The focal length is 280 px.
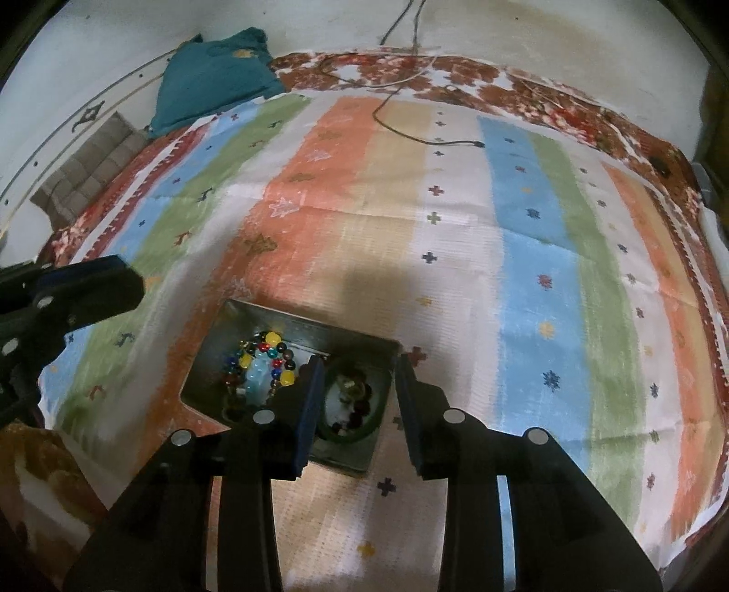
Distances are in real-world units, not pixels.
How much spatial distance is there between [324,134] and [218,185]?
207mm

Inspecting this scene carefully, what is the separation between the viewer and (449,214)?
1.059 ft

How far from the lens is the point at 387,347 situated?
0.19 m

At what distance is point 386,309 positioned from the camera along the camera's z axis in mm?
267

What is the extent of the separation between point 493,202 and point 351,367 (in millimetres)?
287

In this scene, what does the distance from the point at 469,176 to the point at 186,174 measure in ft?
1.63

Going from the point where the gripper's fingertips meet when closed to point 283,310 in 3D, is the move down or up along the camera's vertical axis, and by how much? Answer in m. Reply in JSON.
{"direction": "up", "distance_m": 0.025}

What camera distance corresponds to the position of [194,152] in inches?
18.35

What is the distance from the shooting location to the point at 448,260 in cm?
29.1

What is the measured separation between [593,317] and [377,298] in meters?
0.26

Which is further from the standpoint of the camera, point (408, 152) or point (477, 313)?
point (408, 152)

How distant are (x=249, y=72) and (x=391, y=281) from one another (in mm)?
786

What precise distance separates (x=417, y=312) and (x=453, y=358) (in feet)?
0.18

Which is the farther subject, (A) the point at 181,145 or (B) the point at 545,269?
(A) the point at 181,145

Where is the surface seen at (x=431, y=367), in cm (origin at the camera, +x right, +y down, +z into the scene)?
(5.9, 6.0, 23.3)

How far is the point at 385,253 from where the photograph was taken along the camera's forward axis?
0.30m

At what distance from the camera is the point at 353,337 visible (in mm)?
192

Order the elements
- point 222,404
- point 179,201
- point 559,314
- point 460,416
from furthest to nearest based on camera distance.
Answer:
point 179,201, point 559,314, point 222,404, point 460,416

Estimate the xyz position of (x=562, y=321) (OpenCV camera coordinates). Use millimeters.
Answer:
(216, 26, 248)

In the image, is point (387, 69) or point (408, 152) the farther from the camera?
point (387, 69)

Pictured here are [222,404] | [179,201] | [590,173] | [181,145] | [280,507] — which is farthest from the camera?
[181,145]

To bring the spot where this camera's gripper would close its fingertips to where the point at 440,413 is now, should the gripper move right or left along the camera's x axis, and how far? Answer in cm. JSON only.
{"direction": "right", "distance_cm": 2.3}

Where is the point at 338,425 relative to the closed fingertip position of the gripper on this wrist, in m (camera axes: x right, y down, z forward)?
(-0.021, 0.064, 0.076)

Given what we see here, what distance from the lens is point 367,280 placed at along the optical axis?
284 mm

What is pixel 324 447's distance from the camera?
0.20 meters

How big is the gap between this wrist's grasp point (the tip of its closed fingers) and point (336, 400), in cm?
10.3

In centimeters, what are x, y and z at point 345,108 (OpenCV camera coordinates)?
(-3.8, -40.1, 49.5)
